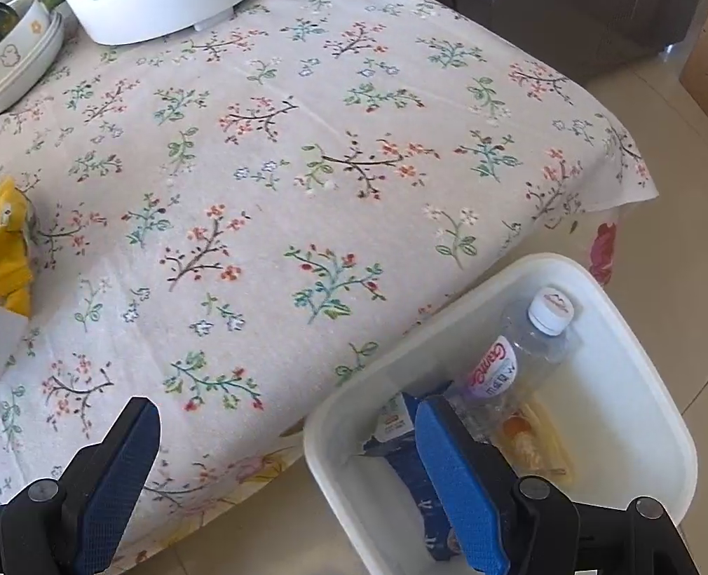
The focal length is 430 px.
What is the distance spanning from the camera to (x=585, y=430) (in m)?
0.329

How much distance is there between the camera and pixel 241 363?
0.678 feet

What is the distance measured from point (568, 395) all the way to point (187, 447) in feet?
1.018

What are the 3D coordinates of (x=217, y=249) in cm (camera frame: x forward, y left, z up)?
(23.6, 7.7, 2.2)

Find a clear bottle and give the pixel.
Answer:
[511,366]

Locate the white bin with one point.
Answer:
[658, 429]

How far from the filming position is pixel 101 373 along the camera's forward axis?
0.208 metres

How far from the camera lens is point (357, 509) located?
0.232 m

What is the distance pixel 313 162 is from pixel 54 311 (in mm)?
192

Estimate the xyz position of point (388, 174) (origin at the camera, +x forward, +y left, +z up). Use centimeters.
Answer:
(24.9, -2.2, 6.6)

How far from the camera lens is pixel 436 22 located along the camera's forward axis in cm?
32.0

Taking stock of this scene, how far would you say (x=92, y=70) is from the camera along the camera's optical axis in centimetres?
33.5

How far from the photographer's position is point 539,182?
9.48 inches

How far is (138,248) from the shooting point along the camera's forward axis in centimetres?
24.0

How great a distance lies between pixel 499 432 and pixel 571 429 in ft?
0.367

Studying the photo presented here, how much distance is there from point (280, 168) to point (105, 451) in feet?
0.688

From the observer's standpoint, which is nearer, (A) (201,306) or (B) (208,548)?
(A) (201,306)

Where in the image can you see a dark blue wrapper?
(416,478)

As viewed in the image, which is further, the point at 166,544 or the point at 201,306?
the point at 166,544

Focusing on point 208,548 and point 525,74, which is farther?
point 208,548

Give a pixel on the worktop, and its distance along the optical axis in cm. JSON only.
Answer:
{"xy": [322, 134], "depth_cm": 26.7}
